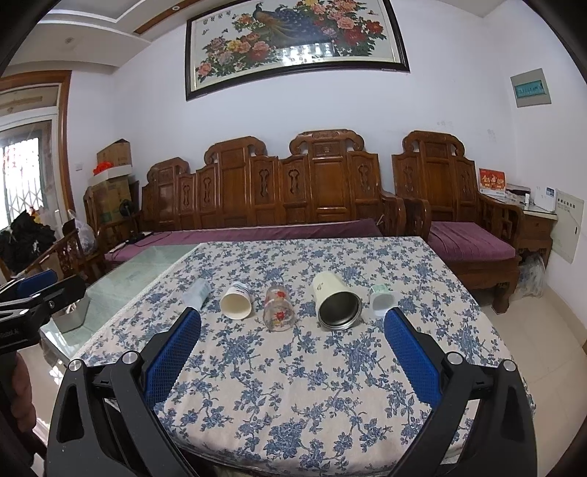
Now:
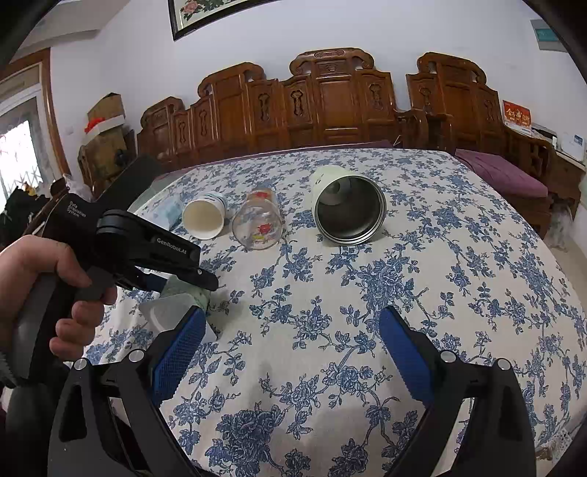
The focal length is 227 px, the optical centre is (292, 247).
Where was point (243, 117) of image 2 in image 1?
[244, 190]
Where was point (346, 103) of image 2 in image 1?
[337, 184]
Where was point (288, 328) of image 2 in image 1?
[304, 380]
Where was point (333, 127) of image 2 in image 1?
[324, 206]
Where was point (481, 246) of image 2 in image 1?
[427, 325]
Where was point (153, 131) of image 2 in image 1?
[158, 188]
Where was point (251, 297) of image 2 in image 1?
[278, 362]
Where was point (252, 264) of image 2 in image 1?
[276, 341]
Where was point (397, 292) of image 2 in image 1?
[366, 359]
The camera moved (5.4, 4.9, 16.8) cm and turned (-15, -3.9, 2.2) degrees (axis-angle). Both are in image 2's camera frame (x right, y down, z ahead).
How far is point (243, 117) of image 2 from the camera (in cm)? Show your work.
Same point in image 1: (244, 190)
Lens distortion: too large to triangulate
Depth by eye ≈ 131.6 cm
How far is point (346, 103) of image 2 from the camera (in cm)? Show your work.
Same point in image 1: (337, 184)
Lens distortion: too large to triangulate
Depth by eye ≈ 112.7 cm
